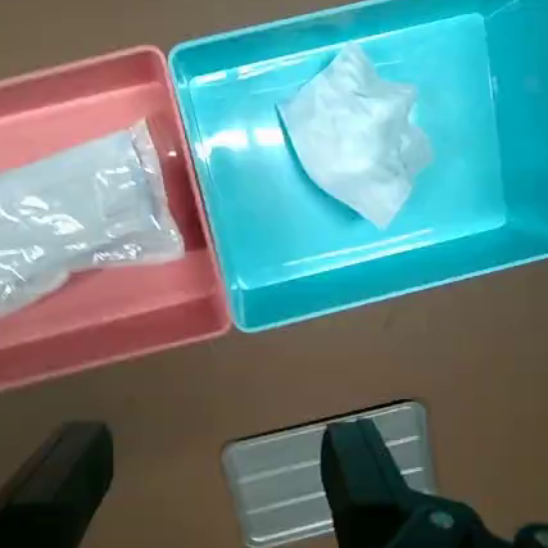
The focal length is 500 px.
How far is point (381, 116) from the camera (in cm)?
48.2
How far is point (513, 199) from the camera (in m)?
0.513
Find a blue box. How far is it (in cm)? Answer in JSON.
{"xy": [479, 40], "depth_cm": 48.8}
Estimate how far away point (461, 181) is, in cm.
51.8
